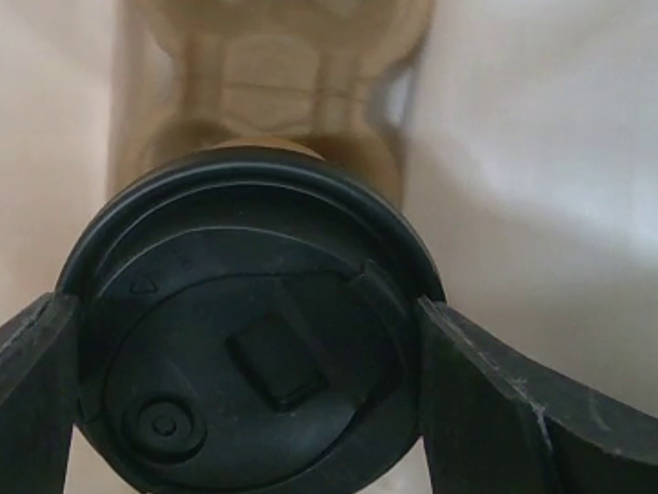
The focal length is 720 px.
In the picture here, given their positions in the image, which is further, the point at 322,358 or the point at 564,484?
the point at 322,358

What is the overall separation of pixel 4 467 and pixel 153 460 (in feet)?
0.170

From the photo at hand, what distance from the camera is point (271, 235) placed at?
13.5cm

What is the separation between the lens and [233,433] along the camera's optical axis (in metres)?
0.143

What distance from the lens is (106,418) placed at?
0.139 meters

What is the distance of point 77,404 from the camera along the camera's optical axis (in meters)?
0.136

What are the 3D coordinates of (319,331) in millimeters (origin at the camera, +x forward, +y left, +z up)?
(141, 2, -16)

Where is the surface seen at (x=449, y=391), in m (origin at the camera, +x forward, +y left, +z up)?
(0.119, -0.019, -0.024)

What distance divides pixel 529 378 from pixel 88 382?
0.083m

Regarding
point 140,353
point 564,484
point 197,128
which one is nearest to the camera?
point 564,484

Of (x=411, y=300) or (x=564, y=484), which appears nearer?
(x=564, y=484)

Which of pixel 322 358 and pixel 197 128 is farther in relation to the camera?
pixel 197 128

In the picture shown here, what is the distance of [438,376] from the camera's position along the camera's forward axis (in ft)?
0.412

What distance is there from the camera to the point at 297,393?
144 millimetres

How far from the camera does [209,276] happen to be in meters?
0.136

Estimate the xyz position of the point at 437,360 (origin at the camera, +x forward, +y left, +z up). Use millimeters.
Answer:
(127, -18, -20)

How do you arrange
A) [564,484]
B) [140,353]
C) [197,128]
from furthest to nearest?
[197,128], [140,353], [564,484]

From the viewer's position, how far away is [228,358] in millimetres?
140

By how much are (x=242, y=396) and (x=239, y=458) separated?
0.044ft

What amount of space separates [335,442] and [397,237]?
44mm

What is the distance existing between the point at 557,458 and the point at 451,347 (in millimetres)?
40

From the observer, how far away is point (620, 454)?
0.069 m
